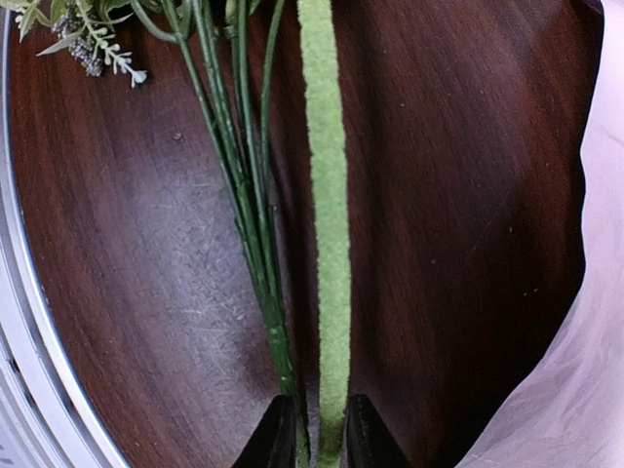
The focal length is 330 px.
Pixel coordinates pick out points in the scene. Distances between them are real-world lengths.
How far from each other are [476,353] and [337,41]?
0.425 ft

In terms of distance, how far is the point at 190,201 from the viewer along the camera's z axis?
110mm

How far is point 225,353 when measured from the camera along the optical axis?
0.11 metres

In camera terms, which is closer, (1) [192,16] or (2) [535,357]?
(1) [192,16]

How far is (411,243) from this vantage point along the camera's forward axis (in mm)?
111

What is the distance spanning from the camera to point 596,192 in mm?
92

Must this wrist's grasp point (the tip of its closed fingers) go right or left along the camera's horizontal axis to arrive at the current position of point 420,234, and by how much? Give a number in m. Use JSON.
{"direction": "right", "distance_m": 0.034}

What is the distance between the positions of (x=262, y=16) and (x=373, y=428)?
0.14 meters

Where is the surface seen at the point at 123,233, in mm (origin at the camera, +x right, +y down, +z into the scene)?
(-73, 1, 110)

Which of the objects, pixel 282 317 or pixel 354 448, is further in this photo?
pixel 282 317

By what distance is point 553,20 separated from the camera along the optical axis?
108 mm

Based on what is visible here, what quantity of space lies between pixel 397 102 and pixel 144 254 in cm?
10.6

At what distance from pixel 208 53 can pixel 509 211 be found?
4.71 inches

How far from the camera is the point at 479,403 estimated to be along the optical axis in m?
0.11

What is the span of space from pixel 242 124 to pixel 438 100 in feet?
0.23

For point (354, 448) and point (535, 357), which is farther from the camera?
point (535, 357)

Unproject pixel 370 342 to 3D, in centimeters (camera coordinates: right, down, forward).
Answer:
(1.9, 3.9, 11.2)

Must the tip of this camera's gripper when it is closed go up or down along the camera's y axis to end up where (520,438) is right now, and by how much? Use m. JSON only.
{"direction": "down", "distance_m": 0.024}

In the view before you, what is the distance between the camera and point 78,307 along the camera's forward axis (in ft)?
0.36

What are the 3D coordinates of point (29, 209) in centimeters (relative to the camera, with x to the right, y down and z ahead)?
(-12.7, -1.0, 10.8)

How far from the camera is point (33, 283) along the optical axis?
109 mm

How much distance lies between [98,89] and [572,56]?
21.4 centimetres

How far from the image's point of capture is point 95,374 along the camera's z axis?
0.11 metres

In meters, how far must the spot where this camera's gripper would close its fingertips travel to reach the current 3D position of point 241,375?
0.04

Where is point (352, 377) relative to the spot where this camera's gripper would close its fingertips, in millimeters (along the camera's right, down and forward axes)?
(11, -1, 21)
